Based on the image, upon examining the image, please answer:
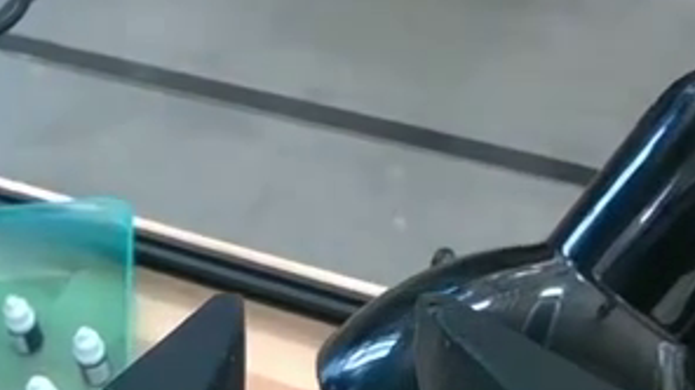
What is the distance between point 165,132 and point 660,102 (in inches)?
68.54

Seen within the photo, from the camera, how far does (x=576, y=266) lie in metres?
0.221

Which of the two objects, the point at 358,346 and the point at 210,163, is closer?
the point at 358,346

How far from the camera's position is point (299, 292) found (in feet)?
1.709

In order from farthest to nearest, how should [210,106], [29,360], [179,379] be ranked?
[210,106] > [29,360] > [179,379]

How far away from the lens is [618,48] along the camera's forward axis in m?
2.245

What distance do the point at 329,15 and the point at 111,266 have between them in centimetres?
183.2

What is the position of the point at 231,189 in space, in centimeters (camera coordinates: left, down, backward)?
(27.2, -1.3, -175.5)

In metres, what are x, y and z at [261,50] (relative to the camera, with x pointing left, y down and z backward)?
(0.244, -0.402, -2.129)

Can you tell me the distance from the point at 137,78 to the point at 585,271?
6.339 ft

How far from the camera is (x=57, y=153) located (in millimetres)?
1796

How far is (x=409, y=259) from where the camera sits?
165.3 cm

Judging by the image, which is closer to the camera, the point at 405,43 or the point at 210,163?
the point at 210,163

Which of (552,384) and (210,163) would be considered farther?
(210,163)

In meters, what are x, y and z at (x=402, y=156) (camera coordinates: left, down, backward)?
(-0.127, -0.093, -1.874)

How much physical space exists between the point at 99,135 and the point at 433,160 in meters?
0.820

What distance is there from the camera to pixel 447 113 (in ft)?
6.565

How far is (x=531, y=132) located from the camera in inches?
77.75

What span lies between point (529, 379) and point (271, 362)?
431 millimetres

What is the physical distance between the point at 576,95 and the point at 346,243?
825 millimetres

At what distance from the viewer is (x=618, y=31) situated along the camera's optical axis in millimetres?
2299

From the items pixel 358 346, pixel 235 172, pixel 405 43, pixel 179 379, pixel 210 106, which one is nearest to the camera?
pixel 179 379

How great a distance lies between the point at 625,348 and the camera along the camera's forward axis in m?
0.216
